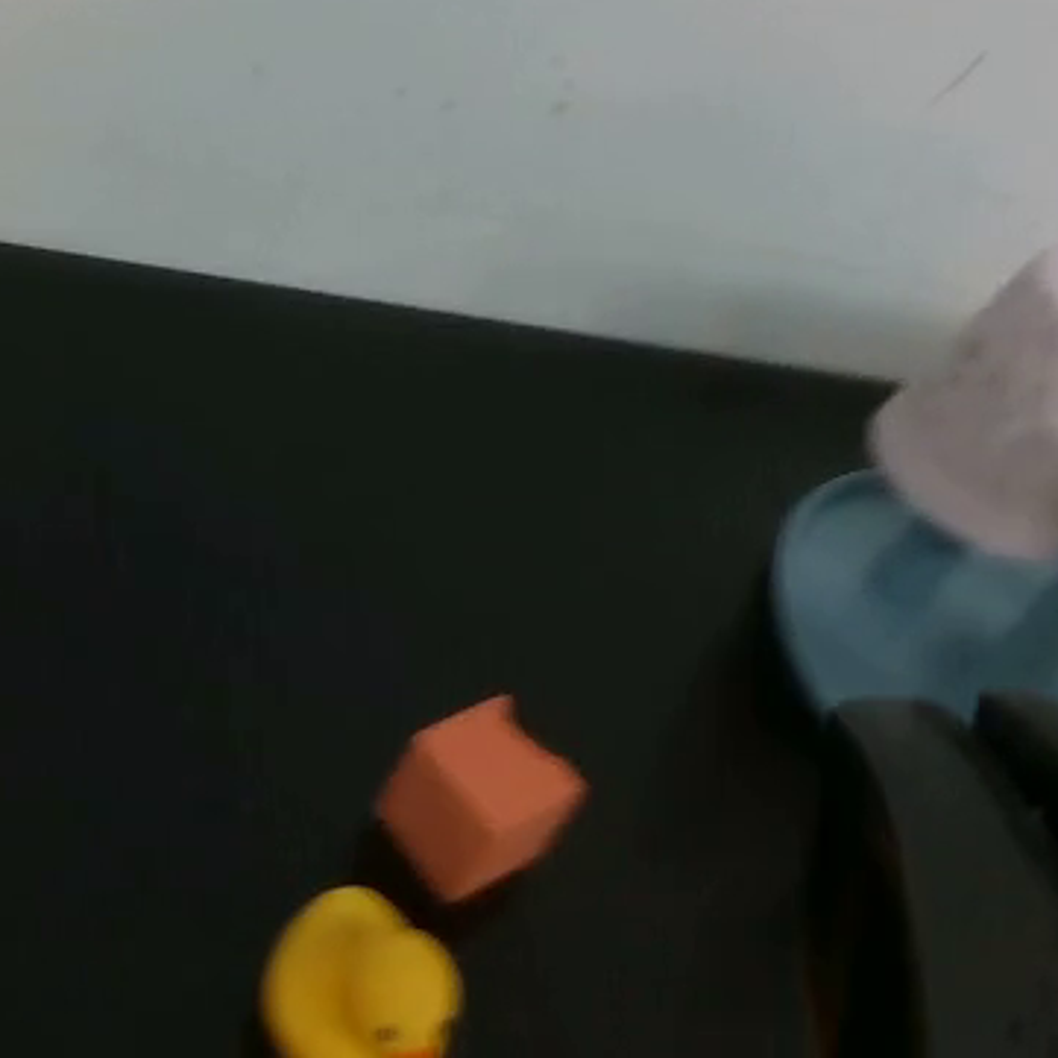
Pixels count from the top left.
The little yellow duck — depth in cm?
45.8
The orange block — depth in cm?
50.6
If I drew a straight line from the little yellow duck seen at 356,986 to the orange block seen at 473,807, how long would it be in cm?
6.8
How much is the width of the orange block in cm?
5.2
